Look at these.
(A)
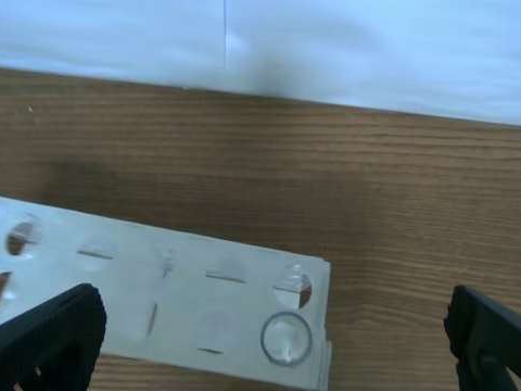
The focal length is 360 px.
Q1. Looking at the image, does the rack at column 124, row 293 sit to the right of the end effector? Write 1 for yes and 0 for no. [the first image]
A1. 0

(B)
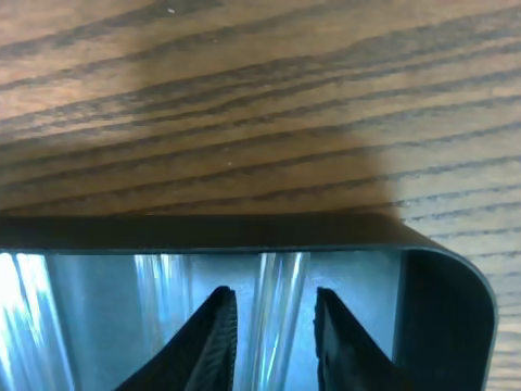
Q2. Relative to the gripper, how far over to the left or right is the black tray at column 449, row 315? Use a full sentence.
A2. Measured sideways from the fingers, the position of the black tray at column 449, row 315 is 0.052 metres to the right.

